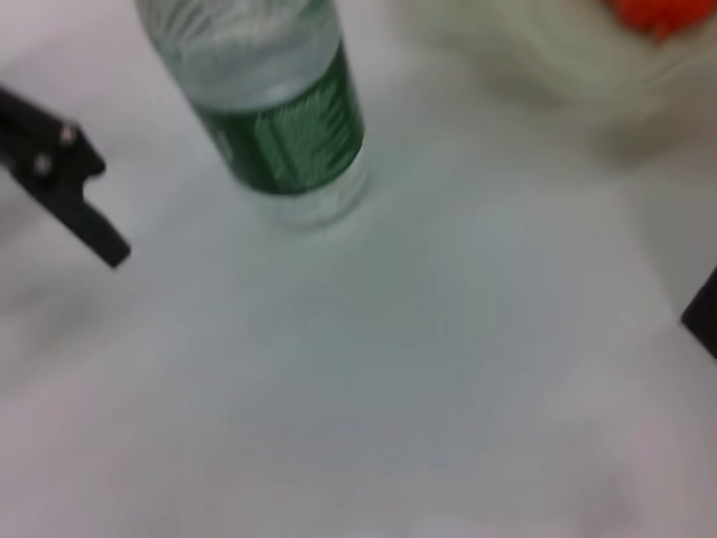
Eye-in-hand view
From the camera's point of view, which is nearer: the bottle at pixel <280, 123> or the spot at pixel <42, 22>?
The bottle at pixel <280, 123>, it seems.
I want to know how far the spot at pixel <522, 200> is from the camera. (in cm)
About 28.2 cm.
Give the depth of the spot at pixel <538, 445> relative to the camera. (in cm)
I'd estimate 23.7 cm.
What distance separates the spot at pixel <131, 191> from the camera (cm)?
I'd say 31.4 cm.
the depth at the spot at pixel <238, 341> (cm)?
That's 27.1 cm.
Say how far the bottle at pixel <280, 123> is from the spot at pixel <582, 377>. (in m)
About 0.139 m, straight-line.
